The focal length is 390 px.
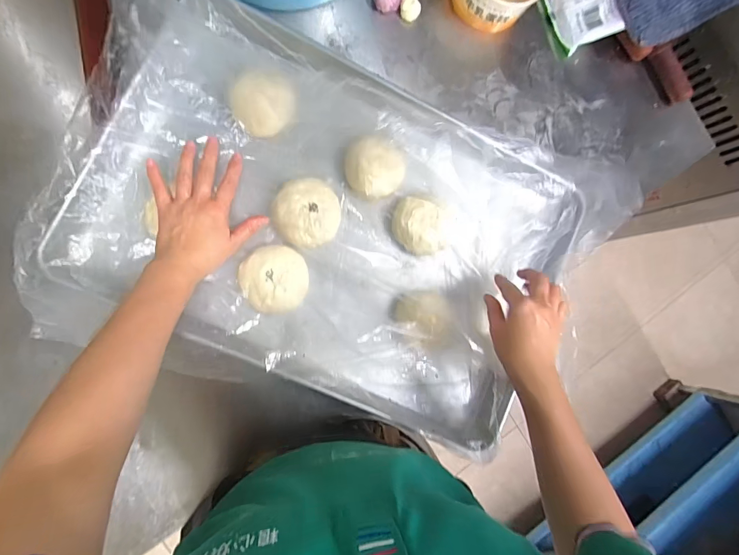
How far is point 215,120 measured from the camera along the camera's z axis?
487mm

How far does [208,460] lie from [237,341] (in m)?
0.172

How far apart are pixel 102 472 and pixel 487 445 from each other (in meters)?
0.421

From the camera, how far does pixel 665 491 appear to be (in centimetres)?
140.6

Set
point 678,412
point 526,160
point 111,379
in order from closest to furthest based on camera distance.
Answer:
1. point 111,379
2. point 526,160
3. point 678,412

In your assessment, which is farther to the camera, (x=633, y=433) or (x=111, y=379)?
(x=633, y=433)

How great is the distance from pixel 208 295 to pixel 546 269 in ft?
1.506

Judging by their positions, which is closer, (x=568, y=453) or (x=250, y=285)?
(x=568, y=453)

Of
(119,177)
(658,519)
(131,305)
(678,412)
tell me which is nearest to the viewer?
(131,305)

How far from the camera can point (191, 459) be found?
0.496 metres

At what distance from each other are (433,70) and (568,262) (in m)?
0.345

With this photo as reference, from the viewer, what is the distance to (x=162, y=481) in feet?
1.586

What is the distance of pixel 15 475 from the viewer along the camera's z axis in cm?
26.1

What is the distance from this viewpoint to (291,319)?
20.25 inches

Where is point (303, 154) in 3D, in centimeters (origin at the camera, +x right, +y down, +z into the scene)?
(-9.1, -17.1, 53.4)

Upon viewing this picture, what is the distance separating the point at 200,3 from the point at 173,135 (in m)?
0.167

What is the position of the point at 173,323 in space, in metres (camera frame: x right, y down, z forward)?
(-0.199, 0.047, 0.392)

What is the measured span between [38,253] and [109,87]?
7.94 inches

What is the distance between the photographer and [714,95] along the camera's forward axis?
0.730 metres

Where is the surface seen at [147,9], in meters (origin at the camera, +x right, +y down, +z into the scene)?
(-0.240, -0.290, 0.417)

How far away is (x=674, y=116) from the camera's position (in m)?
0.674

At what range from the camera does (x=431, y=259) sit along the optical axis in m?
0.553

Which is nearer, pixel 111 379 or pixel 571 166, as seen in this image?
pixel 111 379
